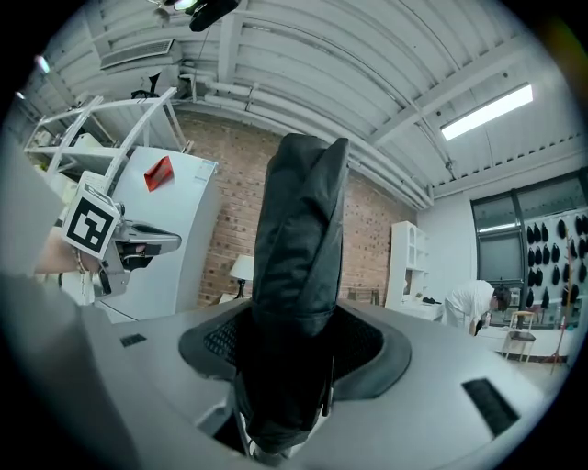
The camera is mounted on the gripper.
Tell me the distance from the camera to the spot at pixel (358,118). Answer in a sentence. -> The spot at pixel (358,118) is at a depth of 129 cm.
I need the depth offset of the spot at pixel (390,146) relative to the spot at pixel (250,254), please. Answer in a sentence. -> The camera's distance to the spot at pixel (390,146) is greater than its distance to the spot at pixel (250,254) by 30 cm.
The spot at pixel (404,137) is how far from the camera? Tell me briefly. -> The spot at pixel (404,137) sits 127 cm from the camera.
